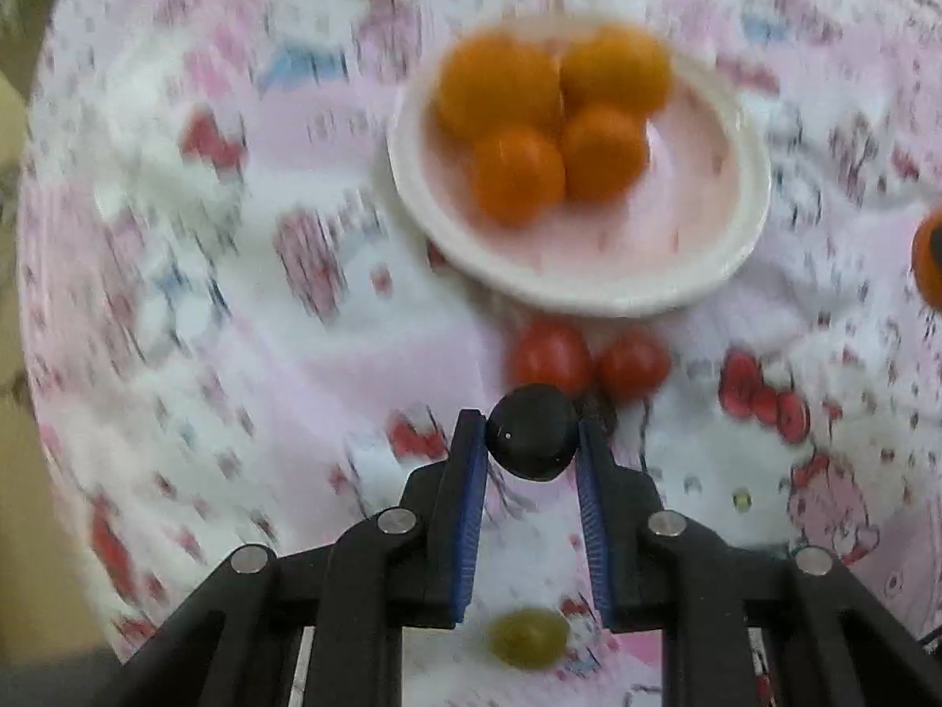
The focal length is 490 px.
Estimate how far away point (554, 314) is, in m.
0.229
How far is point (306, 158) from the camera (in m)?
0.228
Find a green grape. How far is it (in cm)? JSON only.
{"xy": [529, 639], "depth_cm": 17.2}
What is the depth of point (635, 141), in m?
0.236
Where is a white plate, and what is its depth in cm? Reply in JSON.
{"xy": [732, 241], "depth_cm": 23.3}
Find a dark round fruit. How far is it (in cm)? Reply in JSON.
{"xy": [533, 432], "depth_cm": 11.0}
